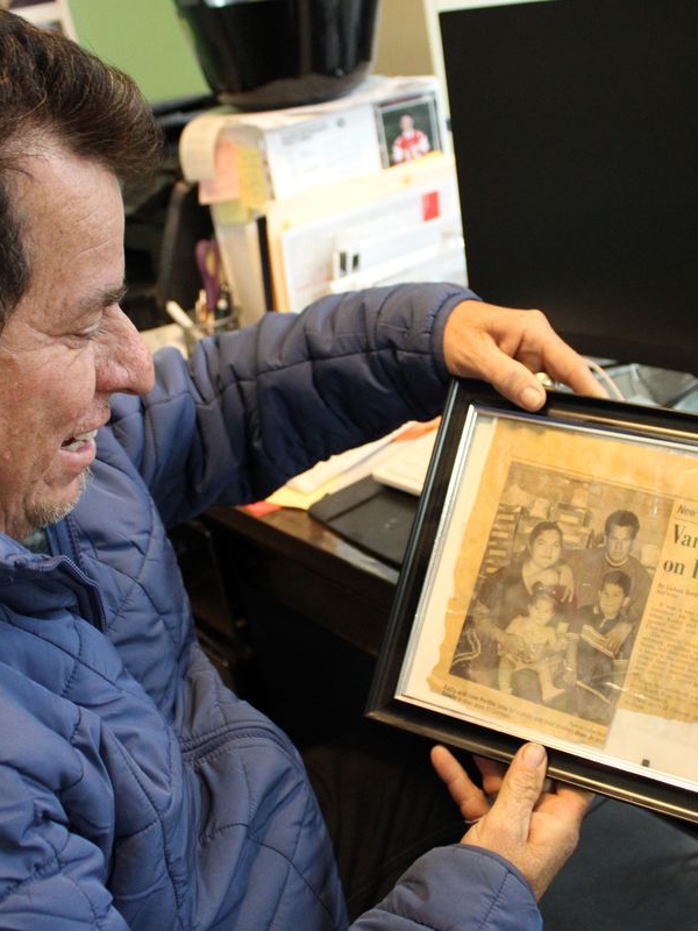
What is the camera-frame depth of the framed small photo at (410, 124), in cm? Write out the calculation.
Edge pixels: (404, 95), (416, 160)
Actual size across the view ≈ 11.3 cm
Apparent size = √((416 - 404)² + (160 - 95)²) = 66 px
Focal length ≈ 1000 px
Distance from the camera = focal length × actual size / apparent size = 1000 × 11.3 / 66 = 171.2 cm
